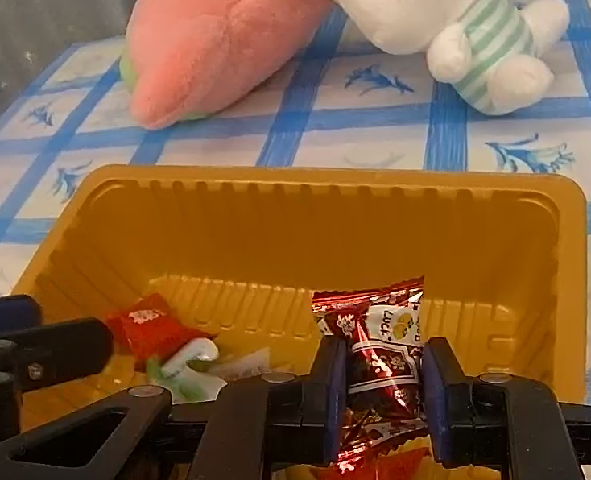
1. How far into the scene is the spot at pixel (x=384, y=113), counting from the camera?
(1) 23.8 cm
(2) 42.6 cm
2
2. For this image, is the spot at pixel (x=135, y=372) less than 20 cm away from the camera?
(1) Yes
(2) No
2
3. Which is the far one, the spot at pixel (x=409, y=128) or the spot at pixel (x=221, y=453)?
(1) the spot at pixel (x=221, y=453)
(2) the spot at pixel (x=409, y=128)
2
4. Checking: how far is the spot at pixel (x=168, y=98) from the spot at pixel (x=140, y=129)?
(1) 11.9 cm
(2) 118.7 cm
(3) 55.1 cm
(4) 25.6 cm
1
5. How far back from the lens is the spot at pixel (x=168, y=98)?
(1) 39.2 cm
(2) 68.4 cm
1
6. Compute the norm of the vector from the spot at pixel (x=491, y=340) to the spot at pixel (x=221, y=453).
(1) 22.2 cm
(2) 7.6 cm
(3) 13.0 cm
(4) 37.9 cm
1
7. Now find how far the spot at pixel (x=135, y=372) is from the spot at pixel (x=409, y=128).
(1) 15.1 cm
(2) 24.2 cm
2
